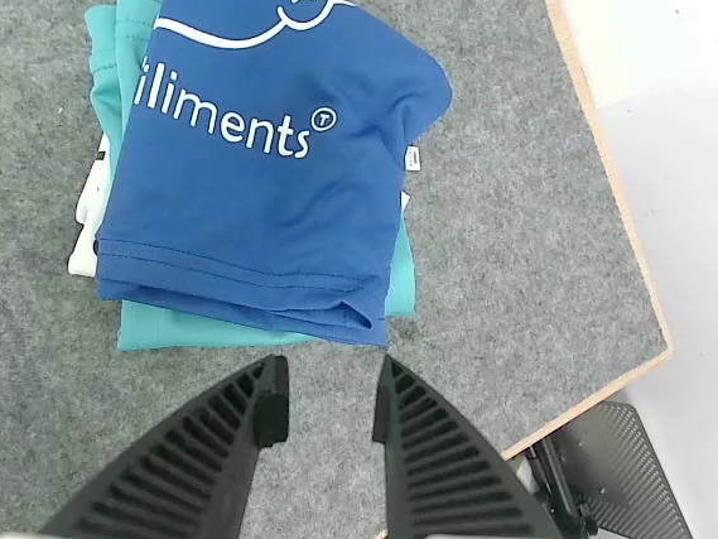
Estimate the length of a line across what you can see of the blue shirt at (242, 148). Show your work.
True size ≈ 12.5 cm
Endpoints: (129, 119), (399, 189)
Size in the image = √((399 − 129)² + (189 − 119)²) = 279 px
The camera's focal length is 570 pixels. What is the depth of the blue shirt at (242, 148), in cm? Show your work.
Depth = focal length × true size / size in the image = 570 × 12.5 / 279 = 25.5 cm
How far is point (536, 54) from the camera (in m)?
0.403
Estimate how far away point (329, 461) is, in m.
0.333
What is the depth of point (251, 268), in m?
0.262
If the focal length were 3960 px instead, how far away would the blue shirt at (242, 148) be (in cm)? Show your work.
Depth = focal length × true size / size in the image = 3960 × 12.5 / 279 = 177.4 cm
